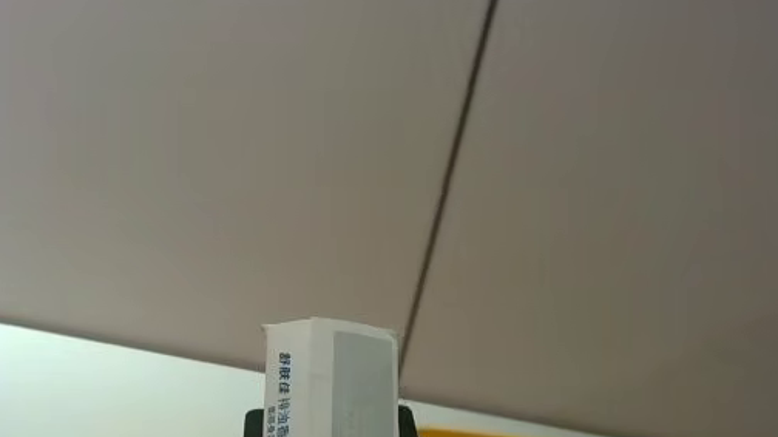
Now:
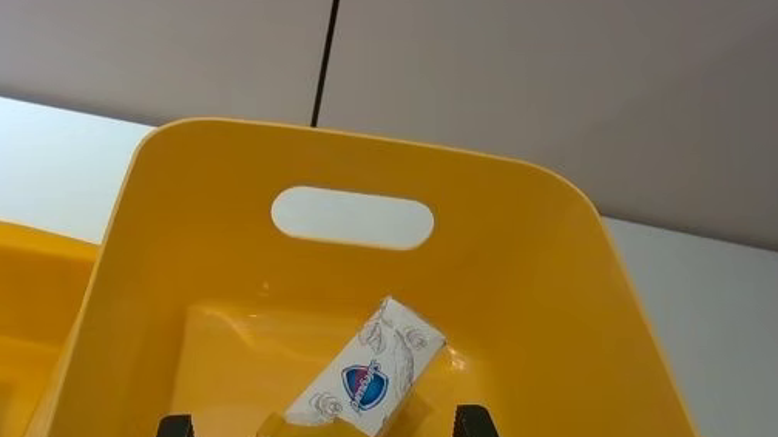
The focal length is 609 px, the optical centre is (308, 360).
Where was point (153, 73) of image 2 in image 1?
[265, 342]
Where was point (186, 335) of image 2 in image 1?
out of view
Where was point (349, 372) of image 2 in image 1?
out of view
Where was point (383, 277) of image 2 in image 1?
out of view
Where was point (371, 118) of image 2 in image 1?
[439, 377]
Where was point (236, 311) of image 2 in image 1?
out of view
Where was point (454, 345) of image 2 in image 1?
out of view
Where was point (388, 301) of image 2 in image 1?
out of view
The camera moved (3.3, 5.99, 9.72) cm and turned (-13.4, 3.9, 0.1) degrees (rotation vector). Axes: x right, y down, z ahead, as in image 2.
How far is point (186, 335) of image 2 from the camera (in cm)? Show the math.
In image 1: out of view, so can't triangulate
Depth by eye ≈ 30.7 cm
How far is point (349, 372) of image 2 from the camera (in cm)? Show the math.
In image 1: out of view, so can't triangulate
Depth by eye ≈ 24.3 cm
